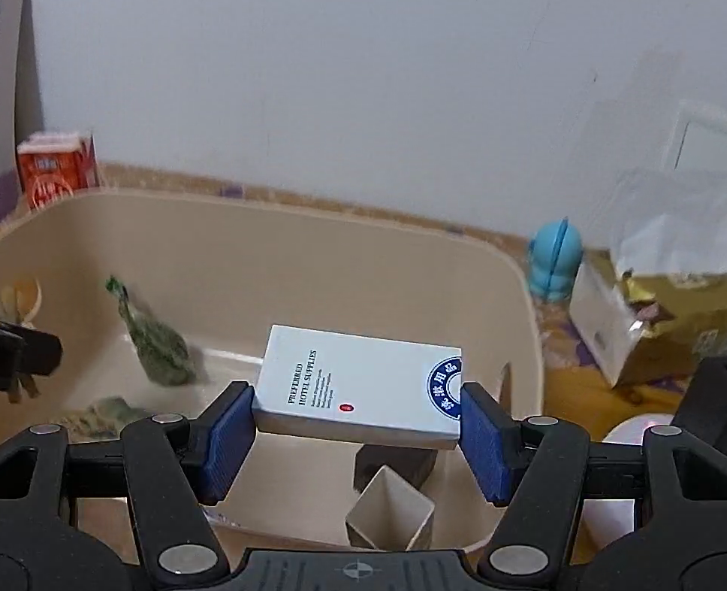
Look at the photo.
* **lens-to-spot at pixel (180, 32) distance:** 22 inches.
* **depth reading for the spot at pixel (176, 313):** 15 inches.
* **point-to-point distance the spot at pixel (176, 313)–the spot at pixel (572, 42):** 16 inches.
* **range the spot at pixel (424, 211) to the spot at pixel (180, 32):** 13 inches.
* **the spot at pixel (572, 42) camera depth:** 18 inches.
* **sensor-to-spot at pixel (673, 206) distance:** 15 inches.
